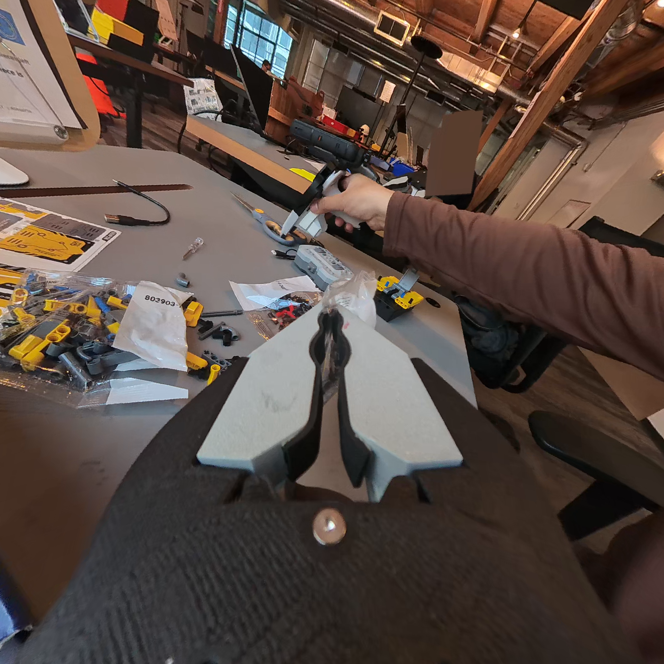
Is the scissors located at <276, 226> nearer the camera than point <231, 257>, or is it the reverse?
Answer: point <231, 257>
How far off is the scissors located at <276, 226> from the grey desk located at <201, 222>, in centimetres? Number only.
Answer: 13.6
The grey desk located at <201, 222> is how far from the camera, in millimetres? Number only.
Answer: 439
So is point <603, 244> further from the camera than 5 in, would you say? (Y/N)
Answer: Y
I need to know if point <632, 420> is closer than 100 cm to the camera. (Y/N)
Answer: N
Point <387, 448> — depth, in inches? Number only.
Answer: 2.6
